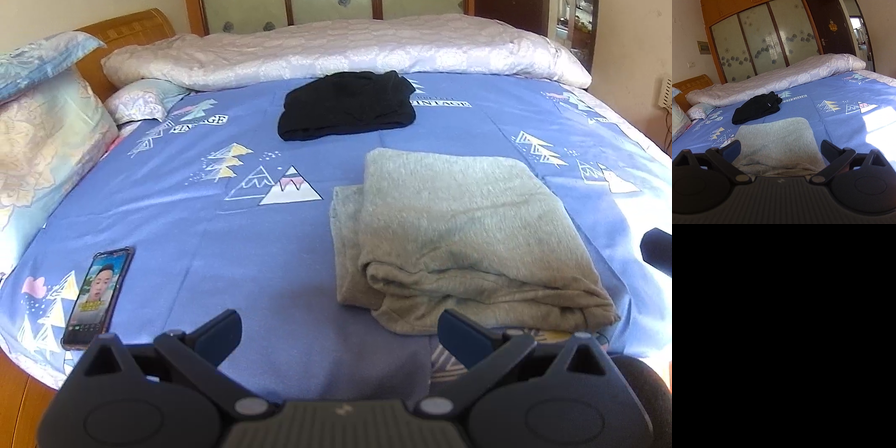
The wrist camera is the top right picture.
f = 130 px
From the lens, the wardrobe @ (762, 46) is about 2.18 meters away.
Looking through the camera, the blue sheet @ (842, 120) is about 0.42 meters away.
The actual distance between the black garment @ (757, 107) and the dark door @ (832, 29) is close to 2.60 meters.
